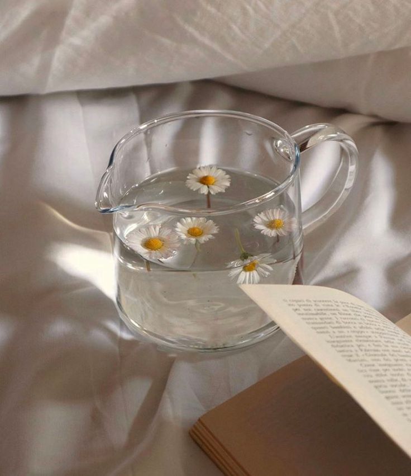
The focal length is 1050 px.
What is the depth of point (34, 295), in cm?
53.0
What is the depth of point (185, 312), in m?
0.48
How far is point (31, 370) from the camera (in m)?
0.49
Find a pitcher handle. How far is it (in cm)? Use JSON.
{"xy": [339, 177], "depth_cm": 53.5}
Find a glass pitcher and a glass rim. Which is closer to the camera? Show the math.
Glass pitcher: at (210, 222), depth: about 46.9 cm
Glass rim: at (208, 114), depth: about 53.0 cm
Comparison: 46.9 < 53.0
Closer: glass pitcher
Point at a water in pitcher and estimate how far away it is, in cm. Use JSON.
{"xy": [201, 268], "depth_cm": 47.4}
